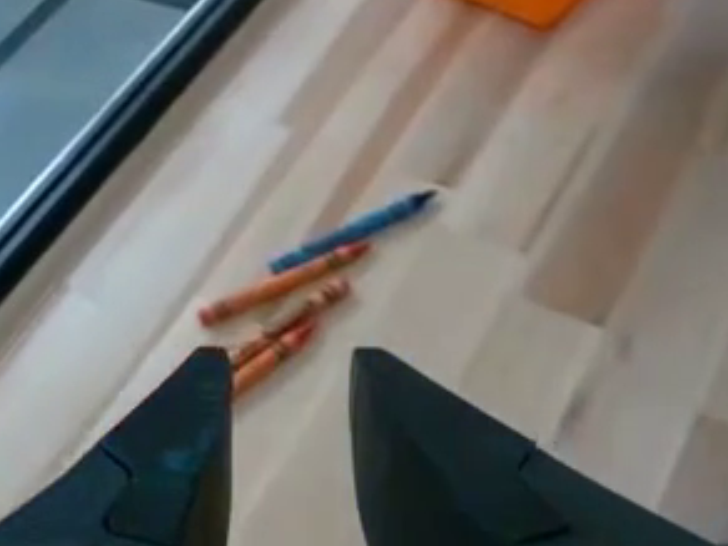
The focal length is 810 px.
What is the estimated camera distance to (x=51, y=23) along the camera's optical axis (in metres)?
2.03

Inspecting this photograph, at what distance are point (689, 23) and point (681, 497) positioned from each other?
0.879 ft

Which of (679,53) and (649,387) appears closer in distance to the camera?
(649,387)

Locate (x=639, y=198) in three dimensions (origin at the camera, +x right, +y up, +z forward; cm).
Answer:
(12.8, 3.6, 41.0)

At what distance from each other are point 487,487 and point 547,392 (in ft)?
0.98

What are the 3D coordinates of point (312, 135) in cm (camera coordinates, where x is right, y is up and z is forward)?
(-3.0, 7.8, 45.7)

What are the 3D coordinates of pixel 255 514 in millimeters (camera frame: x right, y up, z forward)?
(-47, -102, 340)

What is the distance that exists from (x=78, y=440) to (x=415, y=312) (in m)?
0.17

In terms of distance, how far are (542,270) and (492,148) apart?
7.9cm

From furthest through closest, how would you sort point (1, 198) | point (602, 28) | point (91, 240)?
point (1, 198), point (602, 28), point (91, 240)

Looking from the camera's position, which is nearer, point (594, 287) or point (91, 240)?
point (594, 287)

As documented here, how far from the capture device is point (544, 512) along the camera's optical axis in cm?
6.7

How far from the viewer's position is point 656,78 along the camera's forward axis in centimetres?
45.2

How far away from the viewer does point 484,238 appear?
1.334ft

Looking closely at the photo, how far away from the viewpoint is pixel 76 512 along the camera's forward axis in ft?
0.20

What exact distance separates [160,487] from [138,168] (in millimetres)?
418

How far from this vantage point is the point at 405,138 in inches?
17.62

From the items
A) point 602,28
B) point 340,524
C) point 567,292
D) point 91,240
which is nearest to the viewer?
point 340,524

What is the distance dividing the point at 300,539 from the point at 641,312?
0.18 m

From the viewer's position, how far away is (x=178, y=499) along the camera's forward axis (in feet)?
0.21

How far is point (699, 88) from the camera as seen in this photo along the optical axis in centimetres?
44.4

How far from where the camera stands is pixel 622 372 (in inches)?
14.22

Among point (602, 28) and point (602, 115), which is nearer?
point (602, 115)
